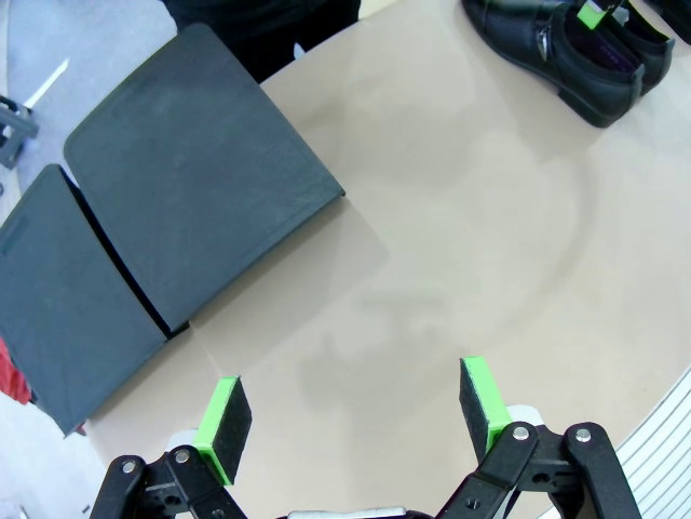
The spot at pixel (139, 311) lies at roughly 34.7 centimetres from the camera.
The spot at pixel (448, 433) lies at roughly 35.7 centimetres from the camera.
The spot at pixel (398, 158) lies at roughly 40.9 centimetres from the camera.
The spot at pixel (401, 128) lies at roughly 41.5 centimetres from the camera.
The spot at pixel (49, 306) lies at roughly 34.8 centimetres from the camera.
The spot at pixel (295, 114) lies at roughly 43.6 centimetres from the camera.
